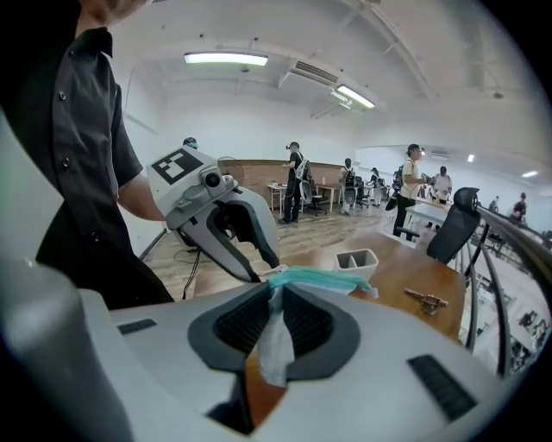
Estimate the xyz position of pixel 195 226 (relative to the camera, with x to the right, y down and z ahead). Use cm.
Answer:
(-8.8, 1.0, 12.8)

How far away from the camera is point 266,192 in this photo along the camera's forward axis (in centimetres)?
359.4

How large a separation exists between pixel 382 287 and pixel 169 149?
12.941ft

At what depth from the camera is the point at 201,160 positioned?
0.148 metres

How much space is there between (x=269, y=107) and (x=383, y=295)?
12.886ft

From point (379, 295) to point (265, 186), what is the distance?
3446mm

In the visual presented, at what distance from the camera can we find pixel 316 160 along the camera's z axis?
11.958ft

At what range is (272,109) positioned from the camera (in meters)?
2.764

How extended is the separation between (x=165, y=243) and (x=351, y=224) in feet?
13.011

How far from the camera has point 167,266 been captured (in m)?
1.439

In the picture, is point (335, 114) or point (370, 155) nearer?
point (335, 114)

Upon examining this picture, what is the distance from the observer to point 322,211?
143.92 inches

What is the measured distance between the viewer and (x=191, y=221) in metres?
0.135

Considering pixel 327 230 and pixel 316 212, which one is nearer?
pixel 327 230

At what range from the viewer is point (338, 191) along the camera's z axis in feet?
13.525

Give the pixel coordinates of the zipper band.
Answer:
(321, 279)

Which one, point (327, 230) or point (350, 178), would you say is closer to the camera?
point (327, 230)

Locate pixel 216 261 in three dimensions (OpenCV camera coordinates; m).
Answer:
(-0.054, 0.040, 0.109)
